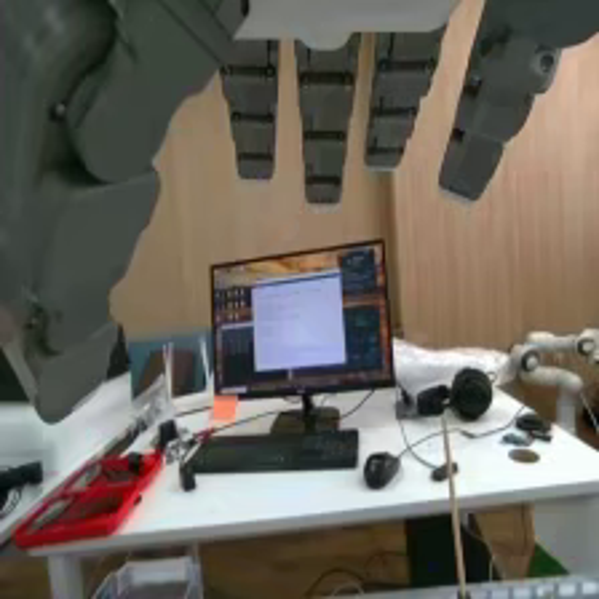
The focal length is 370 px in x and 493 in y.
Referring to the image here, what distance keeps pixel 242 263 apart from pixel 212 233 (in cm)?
169.5

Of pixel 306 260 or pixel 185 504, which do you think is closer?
pixel 185 504

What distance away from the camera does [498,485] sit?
0.695 meters

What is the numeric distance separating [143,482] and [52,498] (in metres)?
0.193

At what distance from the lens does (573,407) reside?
224.1cm

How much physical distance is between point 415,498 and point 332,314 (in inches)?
17.66

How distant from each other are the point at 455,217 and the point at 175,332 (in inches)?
81.28

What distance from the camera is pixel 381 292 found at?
3.344ft

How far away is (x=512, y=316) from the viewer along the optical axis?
2486 mm

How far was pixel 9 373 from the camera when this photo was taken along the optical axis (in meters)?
1.058

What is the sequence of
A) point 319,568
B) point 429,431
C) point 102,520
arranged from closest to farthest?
point 102,520 → point 429,431 → point 319,568

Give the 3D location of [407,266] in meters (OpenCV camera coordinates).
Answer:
(0.703, -0.163, 2.466)

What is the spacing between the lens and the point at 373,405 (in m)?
1.142

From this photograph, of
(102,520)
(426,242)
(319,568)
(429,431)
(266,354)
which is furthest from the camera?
(426,242)

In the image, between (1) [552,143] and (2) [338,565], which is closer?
(2) [338,565]

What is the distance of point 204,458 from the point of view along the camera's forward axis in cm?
91.4

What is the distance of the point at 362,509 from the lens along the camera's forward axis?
684mm

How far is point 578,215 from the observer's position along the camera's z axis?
2.552 meters

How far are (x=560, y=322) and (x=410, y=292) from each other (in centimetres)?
109.2

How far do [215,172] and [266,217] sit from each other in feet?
1.490

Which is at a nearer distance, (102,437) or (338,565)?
(102,437)

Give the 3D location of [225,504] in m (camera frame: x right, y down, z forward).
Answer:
(-0.159, 0.318, 0.748)

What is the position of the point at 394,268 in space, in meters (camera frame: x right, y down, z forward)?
(0.637, -0.155, 2.567)
